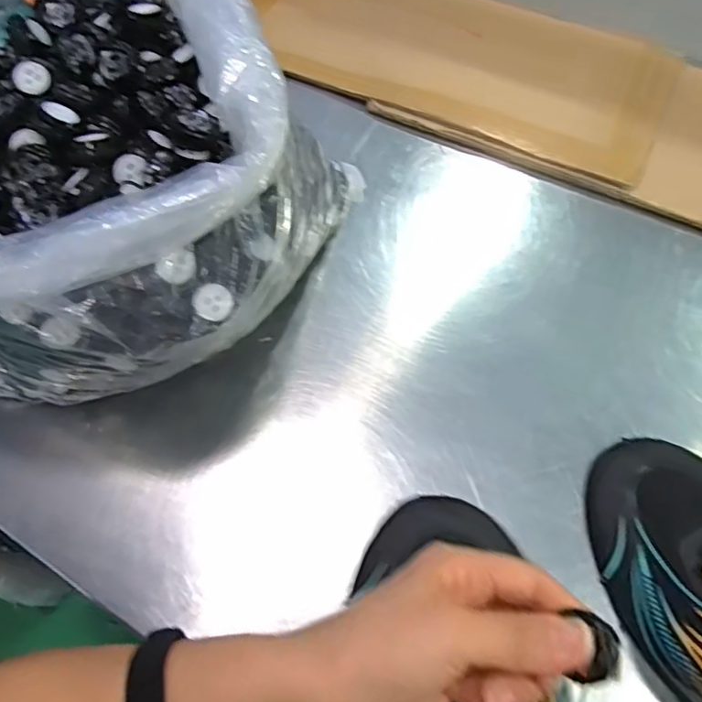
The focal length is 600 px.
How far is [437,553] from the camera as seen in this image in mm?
305

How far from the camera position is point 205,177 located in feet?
0.880

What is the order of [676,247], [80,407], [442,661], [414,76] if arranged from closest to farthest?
[442,661]
[80,407]
[676,247]
[414,76]

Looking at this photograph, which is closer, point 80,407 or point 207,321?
point 207,321

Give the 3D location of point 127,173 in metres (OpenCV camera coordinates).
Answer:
(-0.126, -0.100, 0.310)

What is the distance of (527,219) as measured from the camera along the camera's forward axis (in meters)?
0.550

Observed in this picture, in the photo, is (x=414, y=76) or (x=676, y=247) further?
(x=414, y=76)

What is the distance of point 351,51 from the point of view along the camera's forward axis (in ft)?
2.000

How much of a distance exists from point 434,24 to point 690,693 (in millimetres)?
602

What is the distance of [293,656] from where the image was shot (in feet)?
0.933

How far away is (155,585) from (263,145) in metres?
0.302

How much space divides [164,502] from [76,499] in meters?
0.065

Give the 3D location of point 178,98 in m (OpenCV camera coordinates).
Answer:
(-0.107, -0.156, 0.340)

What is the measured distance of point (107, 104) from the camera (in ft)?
1.117

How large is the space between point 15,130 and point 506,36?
53.2 centimetres

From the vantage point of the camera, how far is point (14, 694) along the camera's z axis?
293 mm

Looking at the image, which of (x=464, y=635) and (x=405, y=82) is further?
(x=405, y=82)

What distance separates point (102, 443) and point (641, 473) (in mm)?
377

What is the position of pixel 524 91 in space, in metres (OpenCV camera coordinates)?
(0.169, -0.264, 0.616)

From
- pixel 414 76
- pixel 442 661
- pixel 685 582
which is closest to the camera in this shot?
pixel 442 661

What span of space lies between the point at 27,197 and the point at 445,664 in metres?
0.291

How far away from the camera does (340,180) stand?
52.3 centimetres

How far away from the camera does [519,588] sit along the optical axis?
305 millimetres
